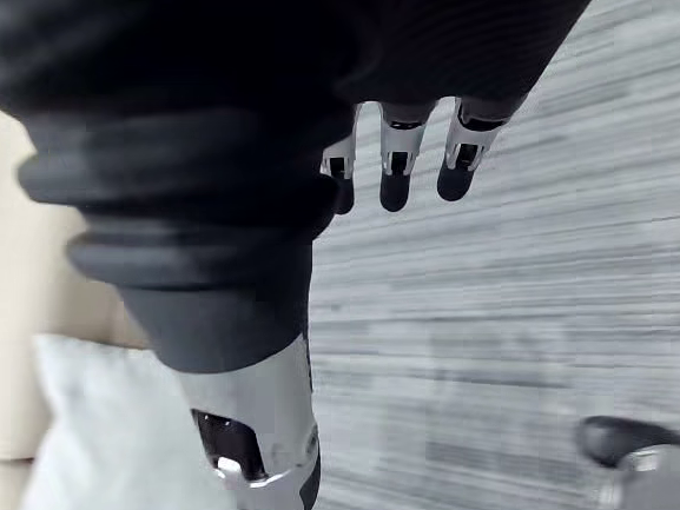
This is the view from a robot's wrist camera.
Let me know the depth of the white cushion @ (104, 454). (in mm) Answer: Its depth is about 588 mm.
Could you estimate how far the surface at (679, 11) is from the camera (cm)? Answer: Maybe 53.3 cm.
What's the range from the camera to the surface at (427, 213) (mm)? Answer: Close to 650 mm.
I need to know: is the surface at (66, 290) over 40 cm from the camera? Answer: Yes.
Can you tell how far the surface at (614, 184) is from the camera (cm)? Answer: It's 51.7 cm away.
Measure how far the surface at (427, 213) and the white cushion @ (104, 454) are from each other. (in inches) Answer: Close to 27.5 in.
